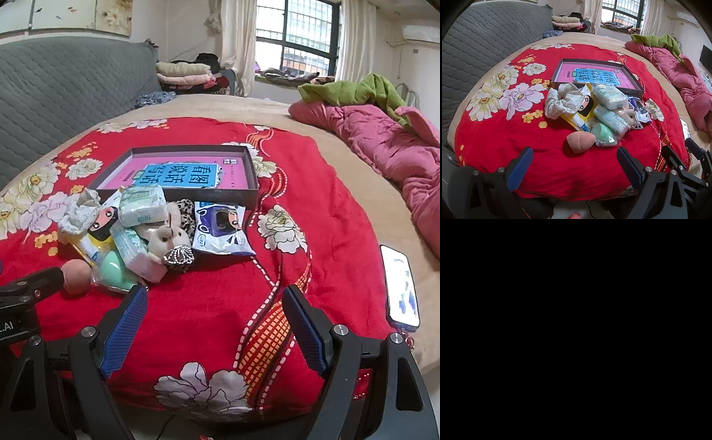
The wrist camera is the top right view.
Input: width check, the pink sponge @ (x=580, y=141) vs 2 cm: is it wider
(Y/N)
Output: Y
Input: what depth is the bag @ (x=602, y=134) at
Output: 18.4 cm
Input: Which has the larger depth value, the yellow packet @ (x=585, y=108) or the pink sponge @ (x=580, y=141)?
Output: the yellow packet
